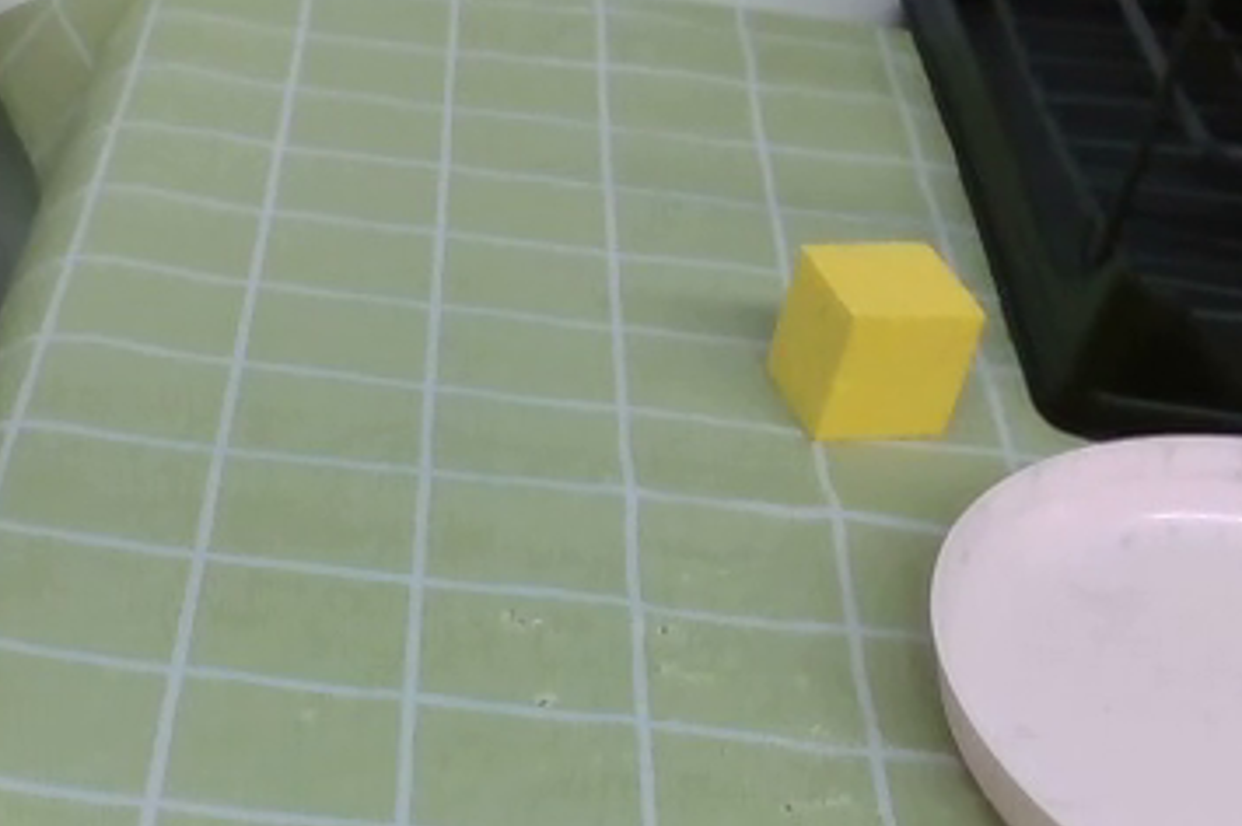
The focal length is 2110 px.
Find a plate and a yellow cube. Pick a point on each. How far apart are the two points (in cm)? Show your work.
Plate: at (1198, 631), depth ≈ 48.8 cm
Yellow cube: at (879, 327), depth ≈ 52.4 cm
Difference in the image plane ≈ 10.0 cm
Depth difference = 52.4 − 48.8 = 3.6 cm
Distance = √(difference in the image plane² + depth difference²) = √(10.0² + 3.6²) = 10.6 cm
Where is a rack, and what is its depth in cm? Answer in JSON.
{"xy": [1215, 246], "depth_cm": 59.1}
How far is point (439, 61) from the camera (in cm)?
71.6
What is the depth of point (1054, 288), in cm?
57.5
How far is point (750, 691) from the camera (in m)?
0.459
